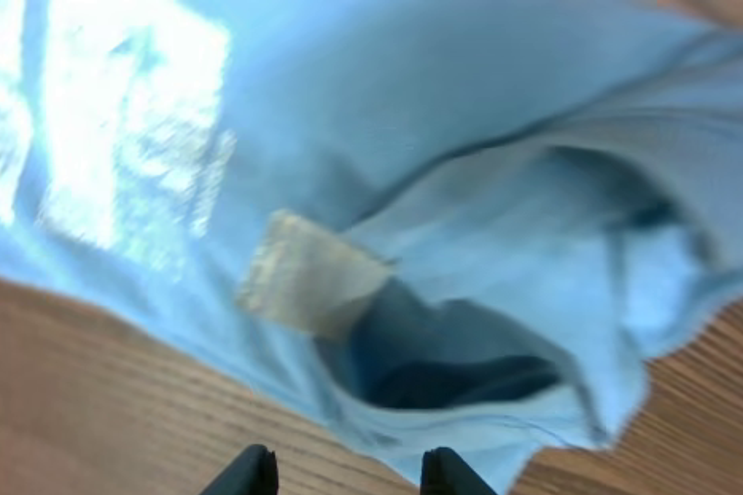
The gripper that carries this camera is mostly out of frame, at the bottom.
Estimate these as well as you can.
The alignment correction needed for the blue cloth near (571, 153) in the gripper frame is 7 centimetres right and 4 centimetres up.
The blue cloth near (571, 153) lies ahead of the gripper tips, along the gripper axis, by 9 centimetres.
